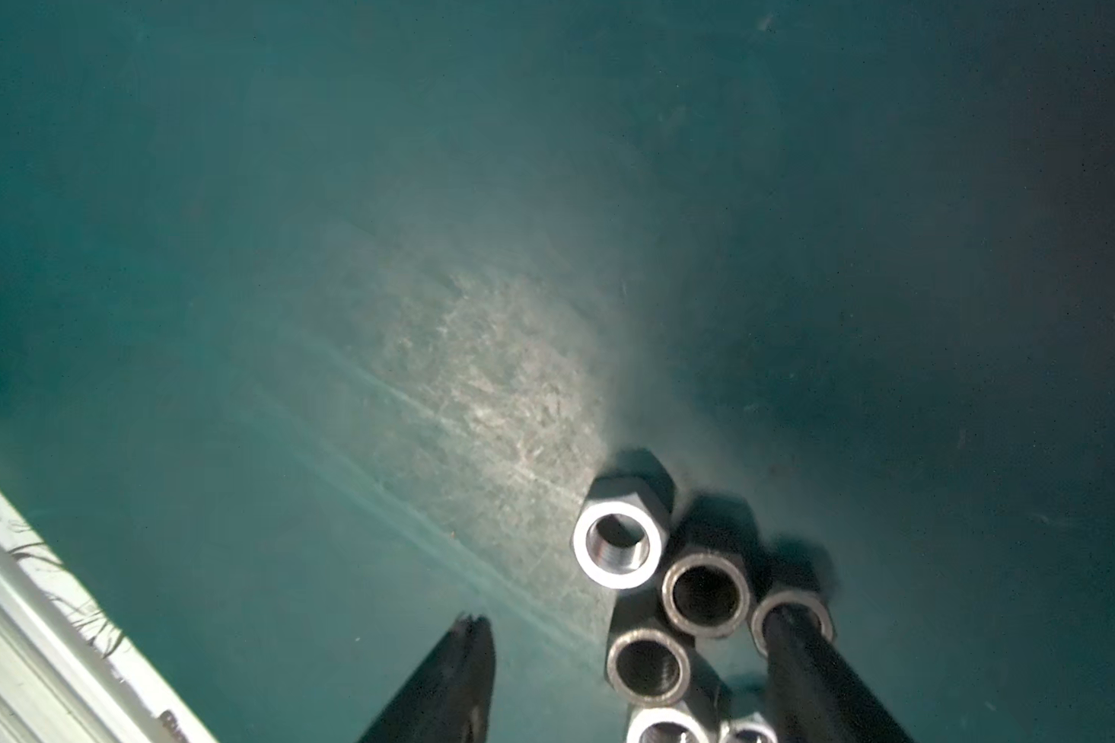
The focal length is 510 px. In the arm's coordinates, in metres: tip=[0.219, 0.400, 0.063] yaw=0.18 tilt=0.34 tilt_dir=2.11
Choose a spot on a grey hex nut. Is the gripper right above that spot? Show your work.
Grey hex nut: at (651, 652)
Spot straight below the gripper: (636, 563)
Error right in the image ≈ 0.003 m
Error up in the image ≈ -0.026 m
Image right, in the arm's axes = (cos(yaw), sin(yaw)) = (cos(0.18), sin(0.18)) = (0.984, 0.179)
Image up, in the arm's axes = (-sin(yaw), cos(yaw)) = (-0.179, 0.984)
Move = error right × image right + error up × image up = 0.003 × (0.984, 0.179) + (-0.026) × (-0.179, 0.984) = (0.008, -0.025) m
Goal = tip + move = (0.219, 0.400) + (0.008, -0.025) = (0.227, 0.375) m
Distance to move = √(0.008² + (-0.025)²) = 0.026 m
Lined up (within 0.02 m)? 0.026 ≥ 0.02, so no
